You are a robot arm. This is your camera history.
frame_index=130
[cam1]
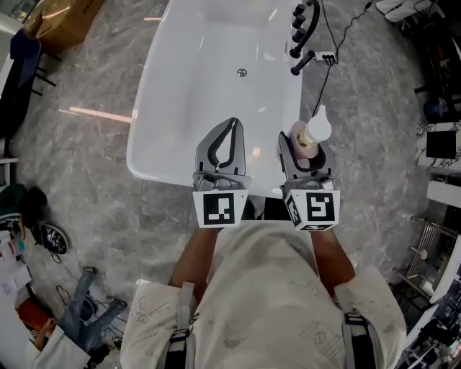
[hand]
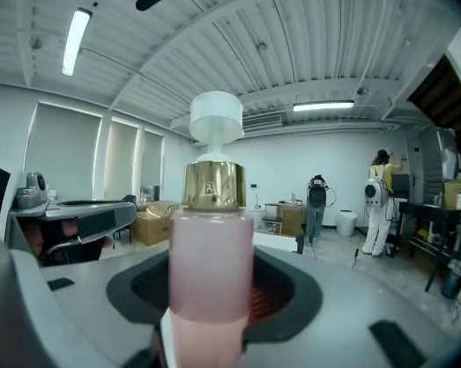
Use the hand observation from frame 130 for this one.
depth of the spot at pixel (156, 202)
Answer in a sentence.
The spot at pixel (156, 202) appears at a camera distance of 8.5 ft.
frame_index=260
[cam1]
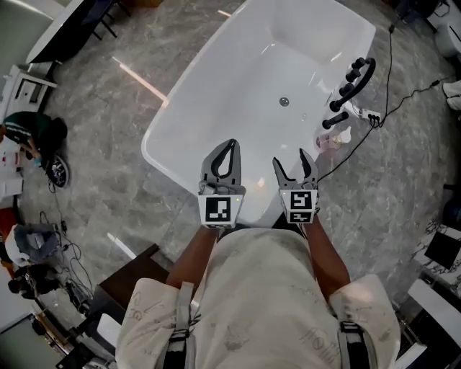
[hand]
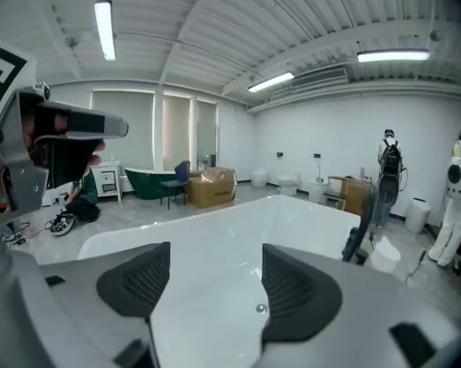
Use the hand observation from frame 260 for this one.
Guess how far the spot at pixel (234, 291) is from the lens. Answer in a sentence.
The spot at pixel (234, 291) lies at roughly 2.4 ft from the camera.
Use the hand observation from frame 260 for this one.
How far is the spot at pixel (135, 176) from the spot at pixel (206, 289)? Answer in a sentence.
Measured point to point, the spot at pixel (135, 176) and the spot at pixel (206, 289) are 8.3 ft apart.
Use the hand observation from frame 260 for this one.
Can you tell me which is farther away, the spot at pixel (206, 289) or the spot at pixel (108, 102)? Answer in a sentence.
Of the spot at pixel (206, 289) and the spot at pixel (108, 102), the one sitting further away is the spot at pixel (108, 102).
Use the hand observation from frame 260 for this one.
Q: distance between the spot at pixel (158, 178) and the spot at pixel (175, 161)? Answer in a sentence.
The spot at pixel (175, 161) lies at a distance from the spot at pixel (158, 178) of about 3.6 ft.
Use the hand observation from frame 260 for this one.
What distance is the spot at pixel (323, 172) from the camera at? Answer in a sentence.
The depth at the spot at pixel (323, 172) is 10.4 ft.
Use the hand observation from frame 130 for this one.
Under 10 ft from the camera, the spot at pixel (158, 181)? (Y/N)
N
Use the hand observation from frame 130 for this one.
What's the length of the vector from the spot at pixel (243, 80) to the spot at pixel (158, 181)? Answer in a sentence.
A straight line from the spot at pixel (243, 80) to the spot at pixel (158, 181) would be 11.7 ft long.
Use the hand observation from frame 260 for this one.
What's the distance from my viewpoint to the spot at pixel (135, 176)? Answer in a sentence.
In camera coordinates, the spot at pixel (135, 176) has a depth of 7.5 ft.
